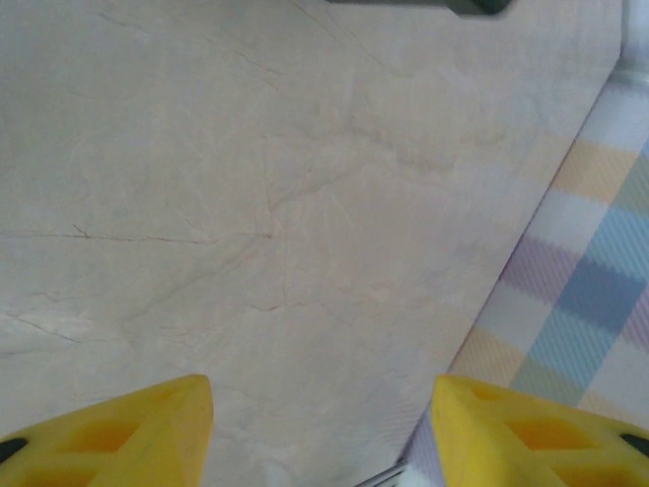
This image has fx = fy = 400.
Which is further into the scene, the spot at (195, 32) or the spot at (476, 461)?
spot at (195, 32)
How far is the spot at (461, 55) from me, looking through this camera? (in m) Digits only.
0.291
the spot at (267, 444) further than 0.4 m from cam
(yes/no)
no
Guess how far the spot at (152, 116) is from the lens. (in m) Digits only.
0.157
How far is the spot at (175, 311) from me, looking through this camera? (in m) Digits only.
0.204
